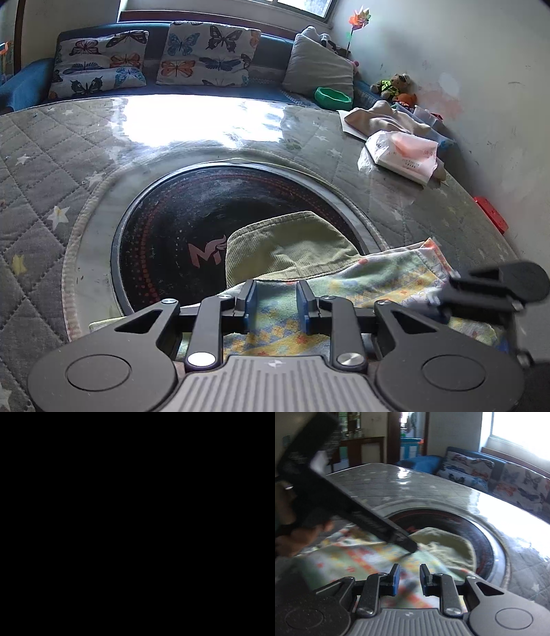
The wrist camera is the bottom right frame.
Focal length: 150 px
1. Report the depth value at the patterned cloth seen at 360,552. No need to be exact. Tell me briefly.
Its depth is about 199 millimetres.
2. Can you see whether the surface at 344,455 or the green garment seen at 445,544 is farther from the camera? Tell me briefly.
It's the surface at 344,455.
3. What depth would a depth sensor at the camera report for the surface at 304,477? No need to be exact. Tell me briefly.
I'd say 98 millimetres.
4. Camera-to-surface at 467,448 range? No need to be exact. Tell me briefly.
I'd say 1703 millimetres.
